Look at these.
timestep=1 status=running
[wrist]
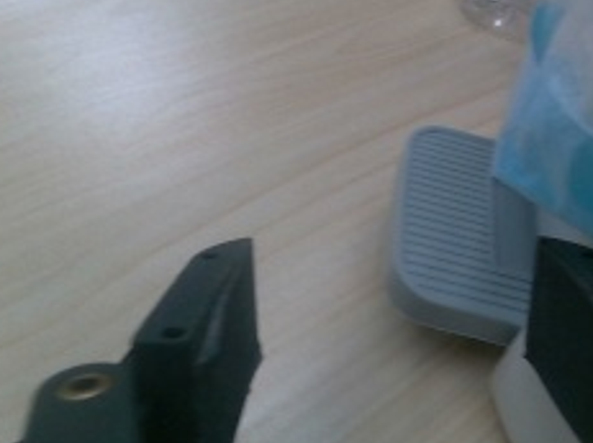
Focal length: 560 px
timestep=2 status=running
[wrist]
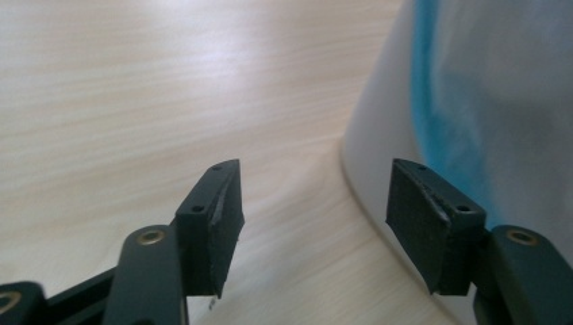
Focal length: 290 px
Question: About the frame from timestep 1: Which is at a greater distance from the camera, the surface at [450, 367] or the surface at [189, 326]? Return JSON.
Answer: {"estimate": "surface at [450, 367]"}

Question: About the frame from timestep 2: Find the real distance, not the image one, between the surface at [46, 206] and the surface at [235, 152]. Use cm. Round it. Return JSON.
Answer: {"estimate_cm": 11}

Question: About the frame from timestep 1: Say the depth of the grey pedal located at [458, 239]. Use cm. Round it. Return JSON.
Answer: {"estimate_cm": 15}

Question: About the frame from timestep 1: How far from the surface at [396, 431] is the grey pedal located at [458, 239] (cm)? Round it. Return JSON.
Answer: {"estimate_cm": 5}

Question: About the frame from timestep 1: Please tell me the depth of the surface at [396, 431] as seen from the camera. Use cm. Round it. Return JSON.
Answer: {"estimate_cm": 14}

